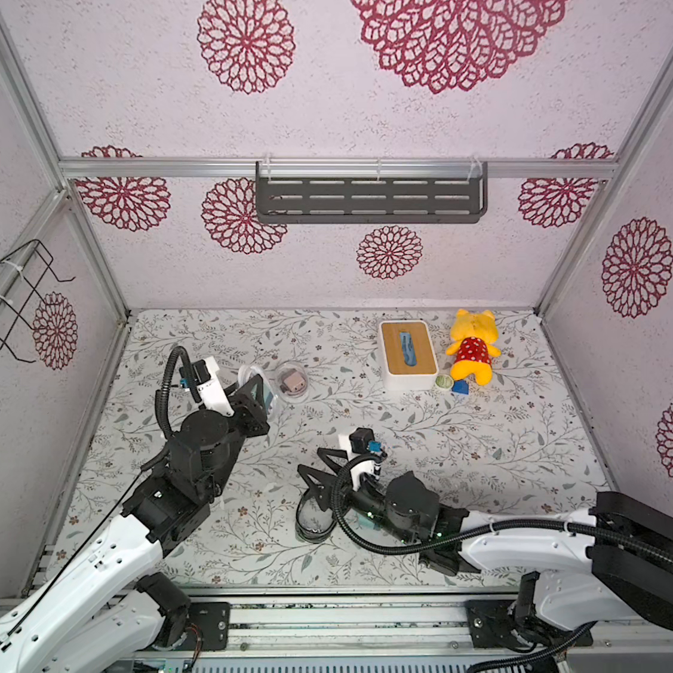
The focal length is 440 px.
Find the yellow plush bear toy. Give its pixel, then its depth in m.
(474, 334), 1.090 m
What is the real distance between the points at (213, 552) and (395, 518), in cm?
40.8
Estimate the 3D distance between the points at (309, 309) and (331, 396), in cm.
29.5
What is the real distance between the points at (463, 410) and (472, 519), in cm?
46.9
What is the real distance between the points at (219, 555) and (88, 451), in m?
0.385
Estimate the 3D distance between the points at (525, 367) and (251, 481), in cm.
72.9
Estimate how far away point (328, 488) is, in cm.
66.7
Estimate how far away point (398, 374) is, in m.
1.034
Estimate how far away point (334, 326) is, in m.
1.208
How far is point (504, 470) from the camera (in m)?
0.943
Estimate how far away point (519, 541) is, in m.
0.529
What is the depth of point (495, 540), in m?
0.560
